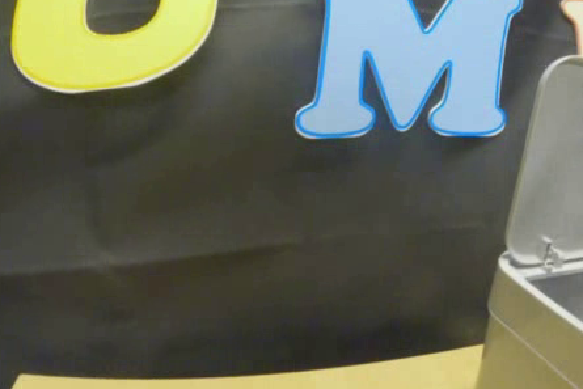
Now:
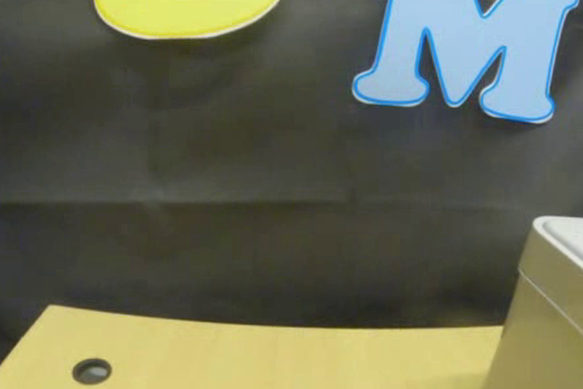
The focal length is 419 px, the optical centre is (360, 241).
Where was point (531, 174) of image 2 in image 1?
[489, 191]
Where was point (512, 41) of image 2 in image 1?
[457, 54]
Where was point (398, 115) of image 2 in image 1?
[347, 147]
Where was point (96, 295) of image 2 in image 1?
[64, 361]
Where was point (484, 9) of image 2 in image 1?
[425, 24]
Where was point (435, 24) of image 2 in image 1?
[376, 44]
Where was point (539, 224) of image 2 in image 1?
[502, 261]
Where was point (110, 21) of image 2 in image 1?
[31, 76]
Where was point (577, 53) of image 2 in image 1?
[524, 58]
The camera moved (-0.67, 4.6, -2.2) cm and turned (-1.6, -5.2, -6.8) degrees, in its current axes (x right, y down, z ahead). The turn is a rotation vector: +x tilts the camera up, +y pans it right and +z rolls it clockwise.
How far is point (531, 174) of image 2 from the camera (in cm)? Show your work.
In image 1: (489, 191)
Lens distortion: too large to triangulate
Depth ≈ 68.6 cm
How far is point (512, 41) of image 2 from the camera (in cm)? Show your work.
In image 1: (457, 54)
Lens distortion: too large to triangulate
Depth ≈ 58.5 cm
